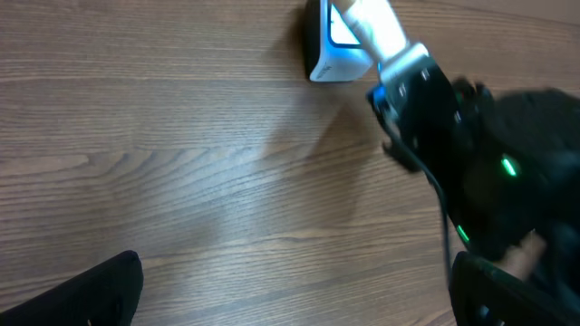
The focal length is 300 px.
Could you tell me how far apart the spot at pixel (386,104) and the spot at pixel (79,80) really are?
A) 58.2 centimetres
B) 33.2 centimetres
C) 18.9 centimetres
D) 10.8 centimetres
B)

Could you tell me how far apart the spot at pixel (154,158) and the spot at pixel (458,277) really are?
A) 73.6 centimetres
B) 33.7 centimetres
C) 7.0 centimetres
D) 15.4 centimetres
B)

Could you tell me how far apart the spot at pixel (33,106) and the spot at pixel (513,76) really are?
A) 50.0 centimetres
B) 80.6 centimetres
B)

